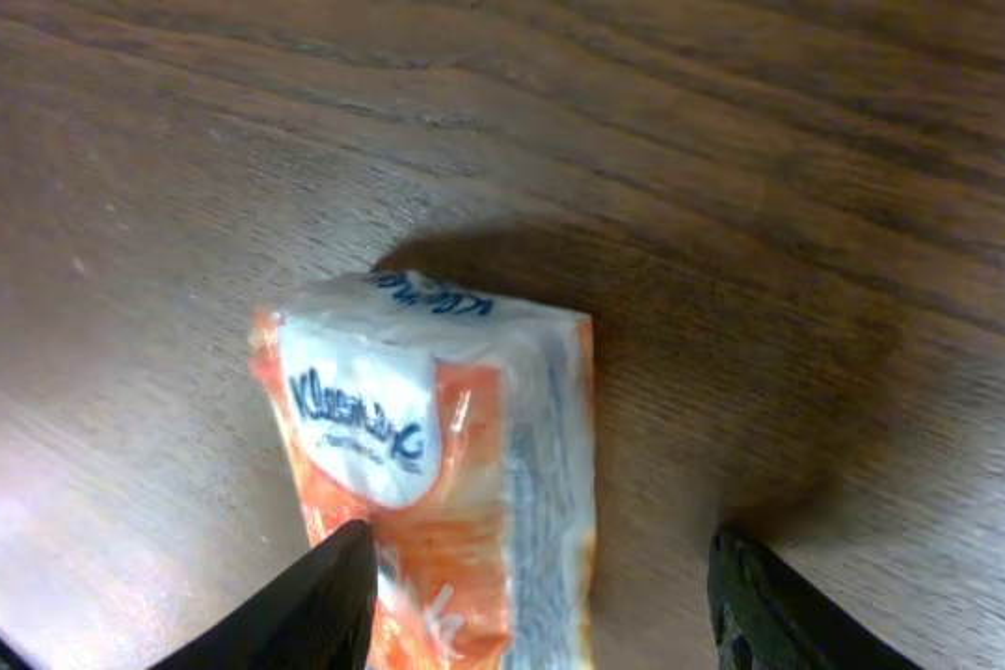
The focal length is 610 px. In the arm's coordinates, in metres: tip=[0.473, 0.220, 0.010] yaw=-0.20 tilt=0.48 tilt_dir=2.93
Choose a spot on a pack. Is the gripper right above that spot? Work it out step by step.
Pack: pixel (438, 464)
Where the gripper would land: (538, 554)
Error right in the picture ≈ -0.008 m
Error up in the picture ≈ 0.023 m
Picture right, in the arm's axes = (cos(yaw), sin(yaw)) = (cos(-0.20), sin(-0.20)) = (0.980, -0.199)
Picture up, in the arm's axes = (-sin(yaw), cos(yaw)) = (0.199, 0.980)
Move = error right × picture right + error up × picture up = -0.008 × (0.980, -0.199) + 0.023 × (0.199, 0.980) = (-0.003, 0.024) m
New position = tip + move = (0.473, 0.220) + (-0.003, 0.024) = (0.470, 0.244) m
Distance to move = √((-0.003)² + 0.024²) = 0.024 m
Lined up (within 0.02 m)? 0.024 ≥ 0.02, so no
